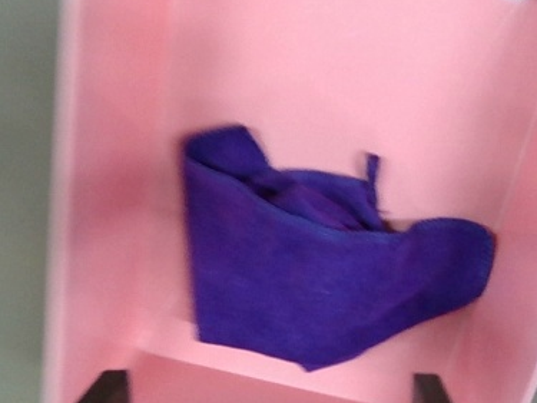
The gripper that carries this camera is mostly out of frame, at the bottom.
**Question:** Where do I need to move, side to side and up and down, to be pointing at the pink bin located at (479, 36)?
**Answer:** 105 millimeters to the right and 128 millimeters up

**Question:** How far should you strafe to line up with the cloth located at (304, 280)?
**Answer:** 7 millimeters to the right

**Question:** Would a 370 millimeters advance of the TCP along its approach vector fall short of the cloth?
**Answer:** no

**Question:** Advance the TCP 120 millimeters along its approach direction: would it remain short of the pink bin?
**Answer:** yes

